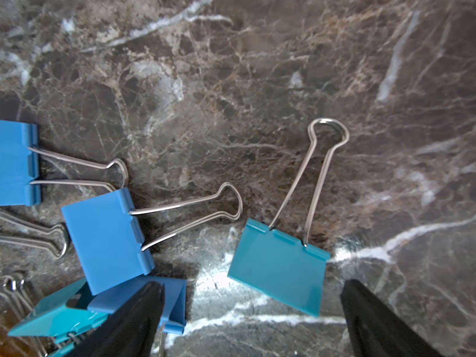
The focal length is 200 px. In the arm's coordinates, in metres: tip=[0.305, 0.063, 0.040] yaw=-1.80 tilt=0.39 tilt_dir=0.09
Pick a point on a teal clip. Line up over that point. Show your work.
Teal clip: at (60, 316)
Spot straight below the gripper: (252, 283)
Offset right in the image ≈ -0.123 m
Offset up in the image ≈ -0.034 m
Image right, in the arm's axes = (cos(yaw), sin(yaw)) = (cos(-1.80), sin(-1.80)) = (-0.227, -0.974)
Image up, in the arm's axes = (-sin(yaw), cos(yaw)) = (0.974, -0.227)
Move = offset right × image right + offset up × image up = -0.123 × (-0.227, -0.974) + (-0.034) × (0.974, -0.227) = (-0.005, 0.128) m
New position = tip + move = (0.305, 0.063) + (-0.005, 0.128) = (0.300, 0.191) m
Length of the move = √((-0.005)² + 0.128²) = 0.128 m
Lined up to begin with (within 0.02 m)? 0.128 ≥ 0.02, so no
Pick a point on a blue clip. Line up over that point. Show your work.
Blue clip: at (109, 300)
Spot straight below the gripper: (252, 283)
Offset right in the image ≈ -0.084 m
Offset up in the image ≈ -0.019 m
Image right, in the arm's axes = (cos(yaw), sin(yaw)) = (cos(-1.80), sin(-1.80)) = (-0.227, -0.974)
Image up, in the arm's axes = (-sin(yaw), cos(yaw)) = (0.974, -0.227)
Move = offset right × image right + offset up × image up = -0.084 × (-0.227, -0.974) + (-0.019) × (0.974, -0.227) = (0.001, 0.086) m
New position = tip + move = (0.305, 0.063) + (0.001, 0.086) = (0.306, 0.149) m
Length of the move = √(0.001² + 0.086²) = 0.086 m
Lined up to begin with (within 0.02 m)? 0.086 ≥ 0.02, so no
